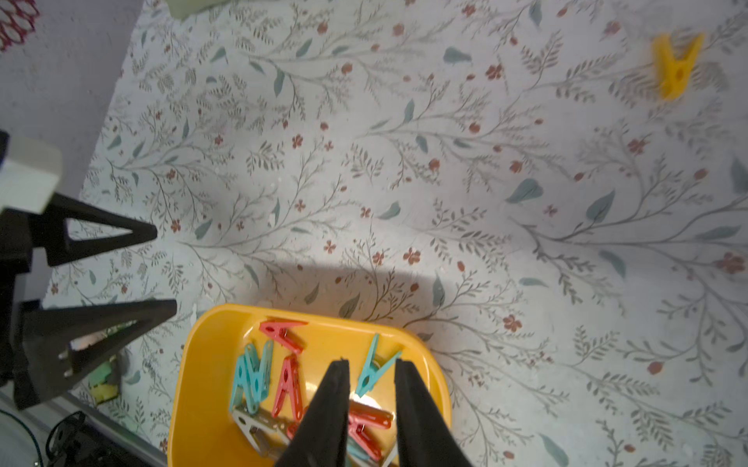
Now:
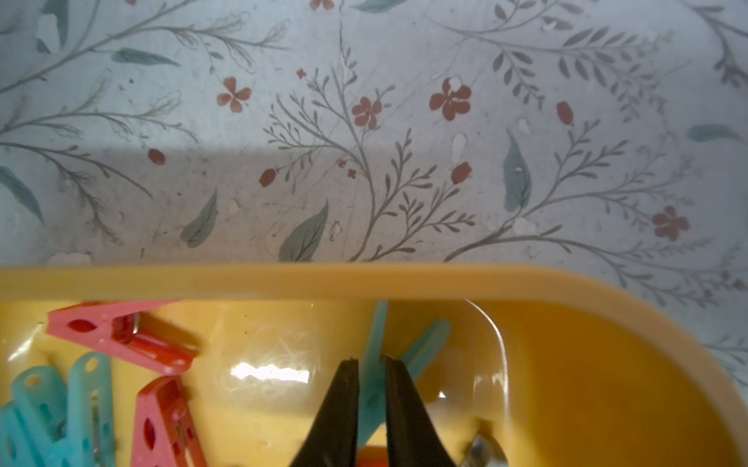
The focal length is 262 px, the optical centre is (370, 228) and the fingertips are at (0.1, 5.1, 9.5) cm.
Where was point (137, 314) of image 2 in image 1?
[286, 328]
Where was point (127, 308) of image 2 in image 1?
[284, 325]
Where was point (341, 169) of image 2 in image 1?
[366, 280]
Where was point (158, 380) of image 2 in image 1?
[290, 356]
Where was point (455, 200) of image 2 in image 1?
[411, 299]
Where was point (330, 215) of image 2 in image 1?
[360, 298]
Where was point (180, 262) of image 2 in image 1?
[302, 310]
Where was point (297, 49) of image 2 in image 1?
[354, 231]
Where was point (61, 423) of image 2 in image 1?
[256, 366]
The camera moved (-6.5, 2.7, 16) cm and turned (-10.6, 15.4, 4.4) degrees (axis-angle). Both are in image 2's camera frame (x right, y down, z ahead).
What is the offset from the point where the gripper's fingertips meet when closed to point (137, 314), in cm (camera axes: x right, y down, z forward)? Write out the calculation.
In image 1: (286, 328)
Lens distortion: small
Corrected for the turn = (286, 328) rotated by (10.6, -15.4, -4.4) degrees = (214, 294)
Parallax in x = 214 − 137 = 77 px
Pixels from centre = 214 − 370 = -156 px
Depth = (focal length × move right − pixels from centre × move ahead) / parallax = (262 × (-6.5) − (-156) × 16) / 77 = (-1703 − (-2496)) / 77 = 793 / 77 = 10.3 cm
Right of the camera ≈ -9.2 cm
Down from the camera ≈ 3.2 cm
Offset = (right, down, depth) − fingertips = (-9.2, 3.2, 10.3) − (0.1, 5.1, 9.5) = (-9.3, -1.9, 0.8) cm
Between the fingers? no
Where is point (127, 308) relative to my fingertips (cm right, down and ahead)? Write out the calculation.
In image 1: (284, 325)
Lens distortion: small
Corrected for the turn = (284, 325) rotated by (10.6, -15.4, -4.4) degrees = (211, 291)
Parallax in x = 211 − 127 = 84 px
Pixels from centre = 211 − 370 = -159 px
Depth = (focal length × move right − pixels from centre × move ahead) / parallax = (262 × (-6.5) − (-159) × 16) / 84 = (-1703 − (-2544)) / 84 = 841 / 84 = 10.0 cm
Right of the camera ≈ -9.3 cm
Down from the camera ≈ 2.8 cm
Offset = (right, down, depth) − fingertips = (-9.3, 2.8, 10.0) − (0.1, 5.1, 9.5) = (-9.4, -2.3, 0.5) cm
Between the fingers? no
